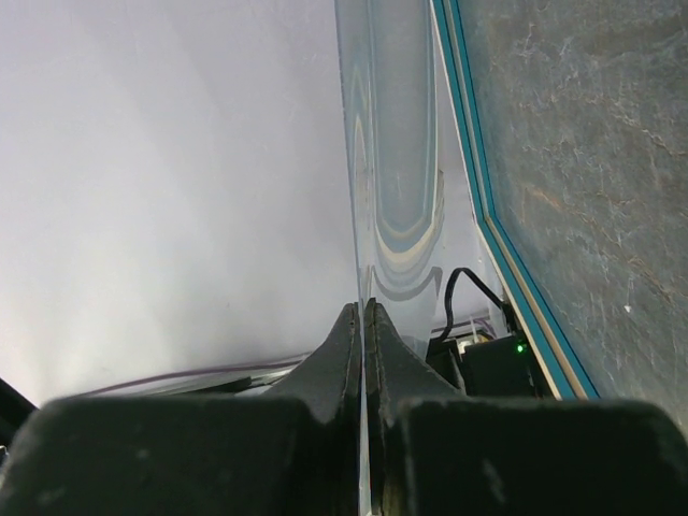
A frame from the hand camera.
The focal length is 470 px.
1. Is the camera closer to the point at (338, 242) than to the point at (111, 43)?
nope
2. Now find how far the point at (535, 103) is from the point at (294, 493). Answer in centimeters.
26.4 centimeters
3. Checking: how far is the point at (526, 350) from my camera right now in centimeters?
41.4 centimeters
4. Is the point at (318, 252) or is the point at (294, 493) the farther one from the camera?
the point at (318, 252)
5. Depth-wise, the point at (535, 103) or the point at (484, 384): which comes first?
the point at (535, 103)
